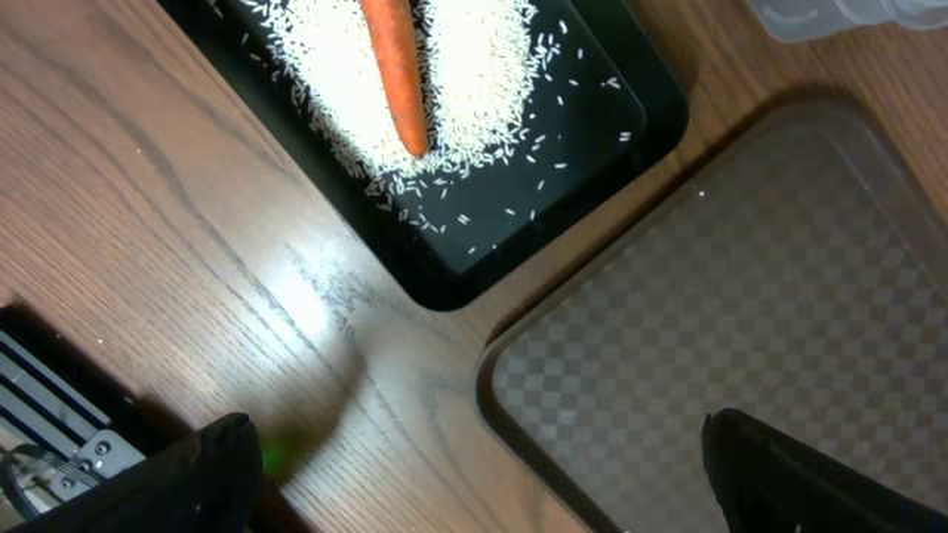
### How far is the carrot @ column 400, row 30 laterally from where the fingertips are (centimetres)?
Left: 4.2 cm

### Vertical misalignment, gripper frame, to the carrot @ column 400, row 30: how much and which way (centimetres)?
Up: 7.3 cm

### 10 cm forward along the gripper axis — would that still leave it short of the carrot @ column 400, row 30? Write 1 for yes and 0 for no.
1

